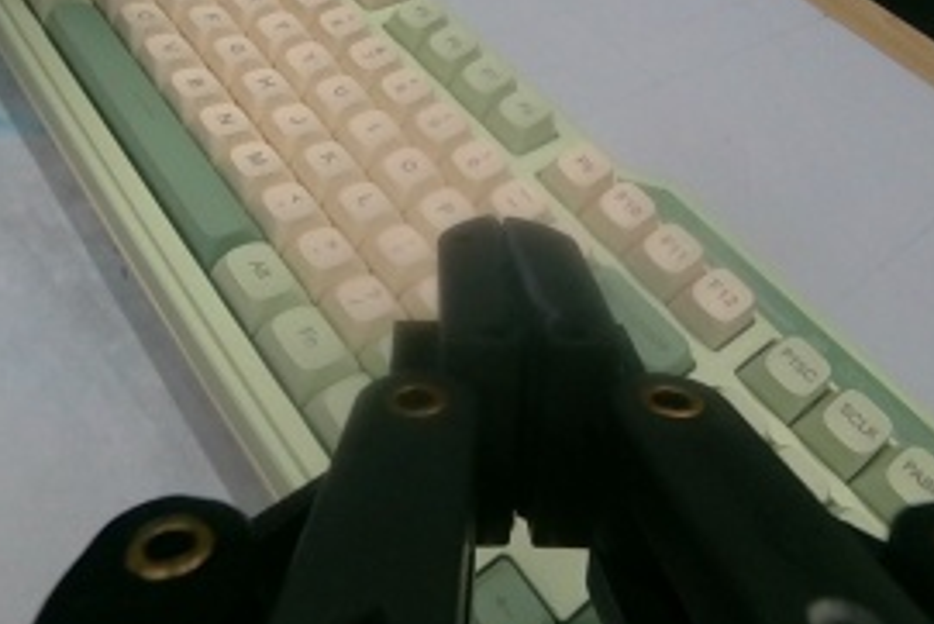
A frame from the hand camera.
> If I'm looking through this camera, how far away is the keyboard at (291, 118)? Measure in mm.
From the lens, the keyboard at (291, 118) is about 230 mm away.
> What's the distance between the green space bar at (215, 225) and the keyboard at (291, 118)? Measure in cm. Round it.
Measured in 3D, the distance from the green space bar at (215, 225) to the keyboard at (291, 118) is 5 cm.
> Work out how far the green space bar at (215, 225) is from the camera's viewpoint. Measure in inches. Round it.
In this image, the depth of the green space bar at (215, 225) is roughly 8 in.
